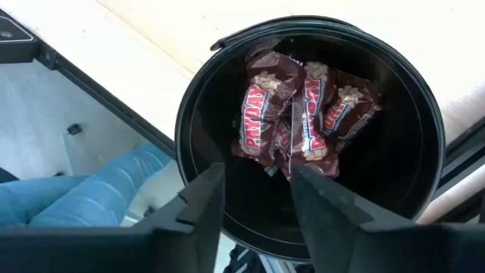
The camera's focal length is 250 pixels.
Relative to the jaws, the side-to-side position of the black bowl at pixel (394,174) is 3 in to the right.
